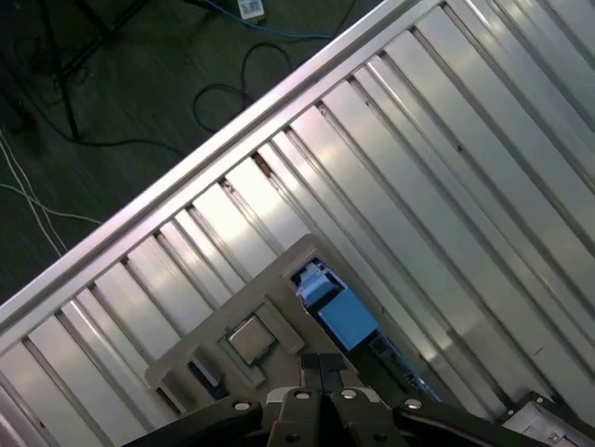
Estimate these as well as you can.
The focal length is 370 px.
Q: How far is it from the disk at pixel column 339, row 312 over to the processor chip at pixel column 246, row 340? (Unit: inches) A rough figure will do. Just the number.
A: 6
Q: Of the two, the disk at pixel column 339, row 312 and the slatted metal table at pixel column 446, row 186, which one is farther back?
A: slatted metal table
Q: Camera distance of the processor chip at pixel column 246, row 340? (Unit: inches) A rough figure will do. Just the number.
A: 13
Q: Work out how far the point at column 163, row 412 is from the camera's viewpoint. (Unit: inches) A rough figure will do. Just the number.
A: 14
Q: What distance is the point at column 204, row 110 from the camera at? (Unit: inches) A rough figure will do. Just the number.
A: 47
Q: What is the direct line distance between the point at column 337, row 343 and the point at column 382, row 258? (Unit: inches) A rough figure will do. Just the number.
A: 7
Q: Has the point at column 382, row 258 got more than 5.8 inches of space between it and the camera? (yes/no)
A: yes
